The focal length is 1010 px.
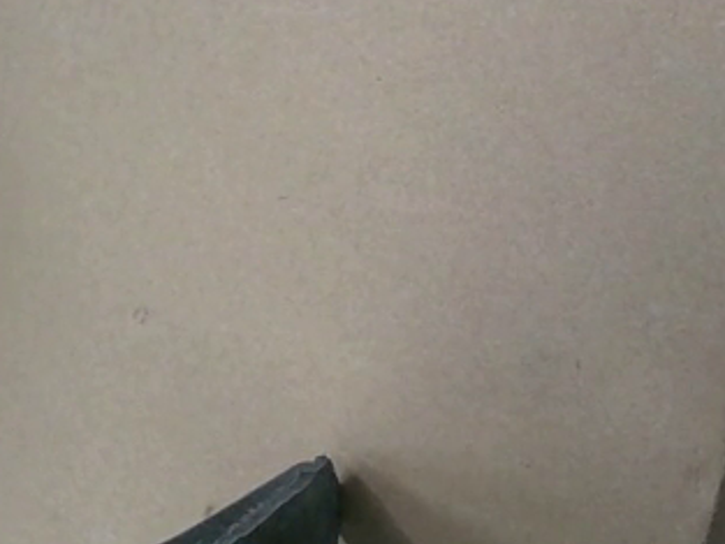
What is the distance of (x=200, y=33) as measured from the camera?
168 mm

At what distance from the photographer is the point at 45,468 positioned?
0.196 m

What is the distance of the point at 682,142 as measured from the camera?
120 millimetres

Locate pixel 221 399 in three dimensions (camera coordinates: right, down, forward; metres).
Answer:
(-0.021, 0.020, 0.169)

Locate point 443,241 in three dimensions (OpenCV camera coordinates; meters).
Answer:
(0.012, -0.004, 0.142)

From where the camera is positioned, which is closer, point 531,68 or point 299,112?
point 531,68

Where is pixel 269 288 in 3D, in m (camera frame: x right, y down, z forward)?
(-0.013, 0.002, 0.162)

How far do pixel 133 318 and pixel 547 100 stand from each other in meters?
0.084

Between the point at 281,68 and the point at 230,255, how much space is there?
0.100ft

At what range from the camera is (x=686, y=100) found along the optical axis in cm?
11.9

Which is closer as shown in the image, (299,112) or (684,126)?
(684,126)

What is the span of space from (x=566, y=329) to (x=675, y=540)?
0.031m

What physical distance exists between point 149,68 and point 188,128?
1.3 centimetres

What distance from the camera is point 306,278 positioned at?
0.515 ft

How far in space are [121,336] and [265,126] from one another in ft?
0.152

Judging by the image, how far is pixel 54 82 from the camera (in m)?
0.189

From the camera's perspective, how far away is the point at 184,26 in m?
0.170

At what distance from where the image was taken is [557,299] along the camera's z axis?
0.131 metres

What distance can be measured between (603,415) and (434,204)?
0.038m

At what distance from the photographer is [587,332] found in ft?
0.423
